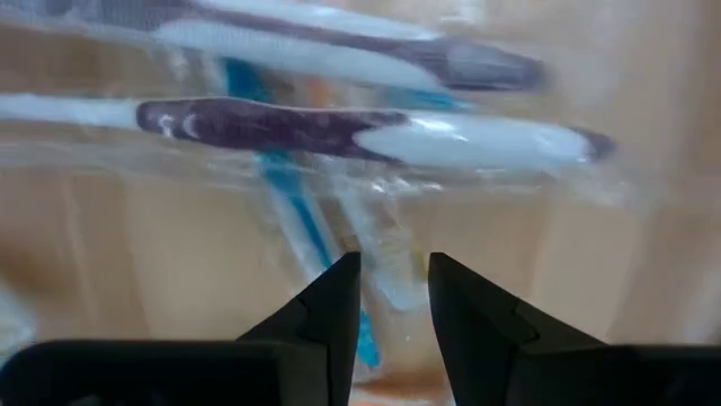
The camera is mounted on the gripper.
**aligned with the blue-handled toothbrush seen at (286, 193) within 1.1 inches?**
nope

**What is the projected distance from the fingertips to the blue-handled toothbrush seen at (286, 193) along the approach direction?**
0.7 centimetres

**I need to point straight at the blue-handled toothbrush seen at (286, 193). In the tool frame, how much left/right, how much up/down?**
3.3 centimetres to the left / 2.1 centimetres up

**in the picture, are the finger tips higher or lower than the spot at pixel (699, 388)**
higher

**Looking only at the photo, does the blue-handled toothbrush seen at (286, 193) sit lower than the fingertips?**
nope

